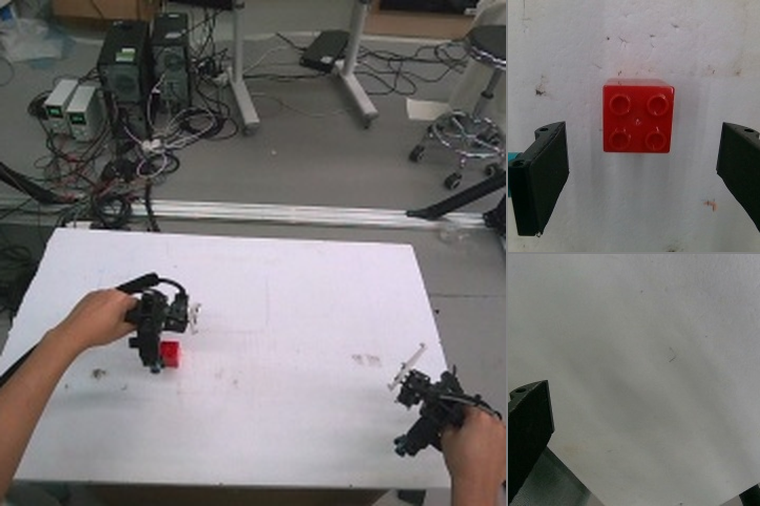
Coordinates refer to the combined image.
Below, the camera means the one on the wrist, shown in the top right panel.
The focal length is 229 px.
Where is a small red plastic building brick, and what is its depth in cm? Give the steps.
Location: (638, 114)
Edge pixels: (603, 116), (672, 119)
Apparent size = √((672 - 603)² + (119 - 116)²) = 69 px
Physical size ≈ 3.3 cm
Distance from the camera = focal length × physical size / apparent size = 229 × 3.3 / 69 = 11.0 cm
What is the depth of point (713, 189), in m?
0.152
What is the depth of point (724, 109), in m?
0.139
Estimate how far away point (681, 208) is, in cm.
15.6
